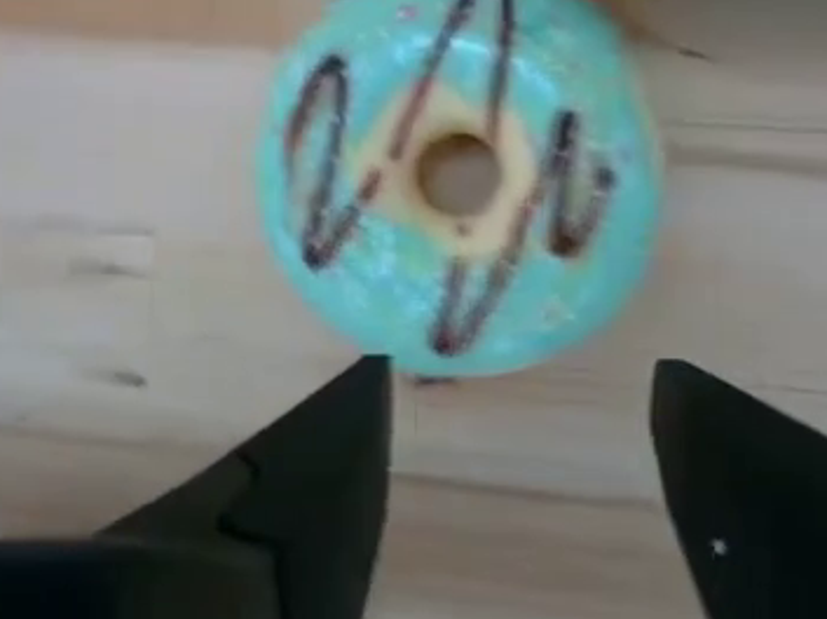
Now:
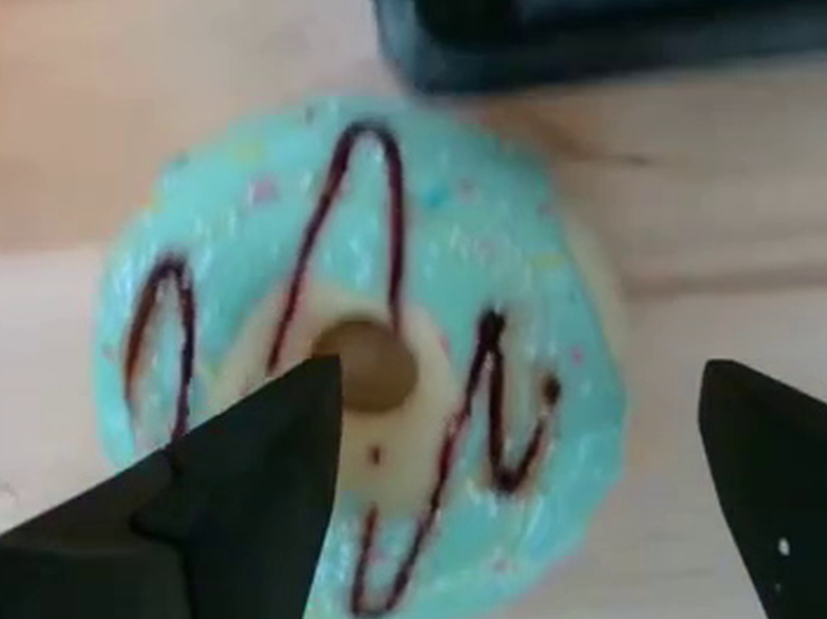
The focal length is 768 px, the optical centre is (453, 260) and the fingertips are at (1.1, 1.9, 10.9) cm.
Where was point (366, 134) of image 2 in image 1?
out of view
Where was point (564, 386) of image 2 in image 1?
[616, 178]
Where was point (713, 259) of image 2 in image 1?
[738, 140]
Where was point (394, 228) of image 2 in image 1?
[501, 49]
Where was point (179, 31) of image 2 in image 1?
out of view
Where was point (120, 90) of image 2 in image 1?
out of view
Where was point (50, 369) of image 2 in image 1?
[213, 142]
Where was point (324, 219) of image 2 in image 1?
[450, 38]
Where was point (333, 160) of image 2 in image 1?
out of view
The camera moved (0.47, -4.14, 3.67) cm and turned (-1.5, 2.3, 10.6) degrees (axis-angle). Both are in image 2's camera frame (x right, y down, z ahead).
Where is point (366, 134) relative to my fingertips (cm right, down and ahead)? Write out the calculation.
Match in image 1: out of view, so can't triangulate
Depth ≈ 11.0 cm
Right of the camera = (x - centre x) · depth / focal length = (366 - 453) · 11.0 / 768 = -1.2 cm
Down from the camera = (y - centre y) · depth / focal length = (134 - 260) · 11.0 / 768 = -1.8 cm
Offset = (right, down, depth) - fingertips = (-1.2, -1.8, 11.0) - (1.1, 1.9, 10.9) = (-2.3, -3.7, 0.1) cm
Would closing now pinch that exact spot? no
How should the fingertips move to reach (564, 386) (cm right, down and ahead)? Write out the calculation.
Match in image 1: (616, 178)
Lens distortion: small
Corrected for the turn = (616, 178) rotated by (1.5, -2.3, -10.6) degrees = (565, 133)
Disparity in y = 133 - 386 = -253 px
Pixels from centre = 133 - 260 = -127 px
Depth = (focal length · move down - pixels from centre · move ahead) / disparity = (768 · (-4.14) - (-127) · 3.67) / (-253) = (-3179.52 - (-466.09)) / (-253) = -2713.43 / (-253) = 10.7 cm
Right of the camera = (x - centre x) · depth / focal length = (564 - 453) · 10.7 / 768 = 1.5 cm
Down from the camera = (y - centre y) · depth / focal length = (386 - 260) · 10.7 / 768 = 1.8 cm
Offset = (right, down, depth) - fingertips = (1.5, 1.8, 10.7) - (1.1, 1.9, 10.9) = (0.4, -0.1, -0.2) cm
Would closing now pinch that exact spot? yes
